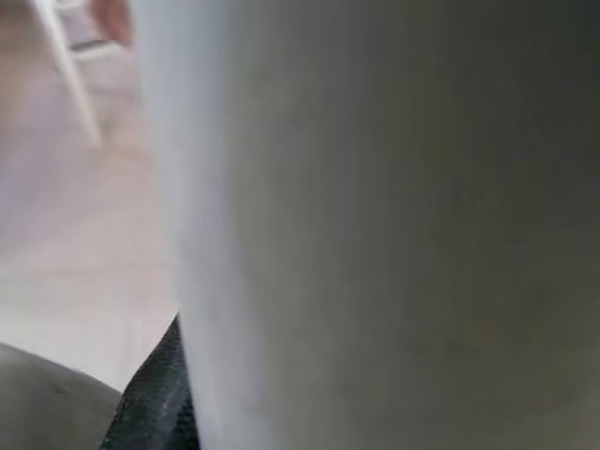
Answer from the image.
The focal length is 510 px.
(1) How far from the camera would you say the spot at pixel (x=159, y=449) is?
Solution: 65mm
(2) Which is at less depth: the spot at pixel (x=242, y=1) or the spot at pixel (x=158, y=366)?
Solution: the spot at pixel (x=242, y=1)
(3) What is the true 3D distance from the spot at pixel (x=159, y=449) to the spot at pixel (x=233, y=203)?
Solution: 34mm
(4) Could you estimate how far the spot at pixel (x=233, y=203) is from the camera?
Solution: 56mm
